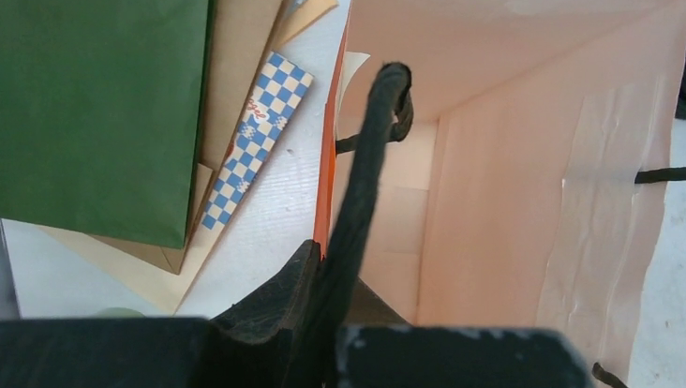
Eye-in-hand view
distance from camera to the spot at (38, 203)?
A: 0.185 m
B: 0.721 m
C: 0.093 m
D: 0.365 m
D: 0.365 m
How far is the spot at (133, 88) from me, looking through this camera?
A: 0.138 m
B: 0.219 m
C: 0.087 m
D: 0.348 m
D: 0.348 m
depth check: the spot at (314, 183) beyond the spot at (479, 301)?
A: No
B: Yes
B: Yes
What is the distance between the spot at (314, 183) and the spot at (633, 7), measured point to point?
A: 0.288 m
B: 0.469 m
A: 0.288 m
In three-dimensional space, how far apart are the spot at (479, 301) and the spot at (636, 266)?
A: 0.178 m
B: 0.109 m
B: 0.109 m
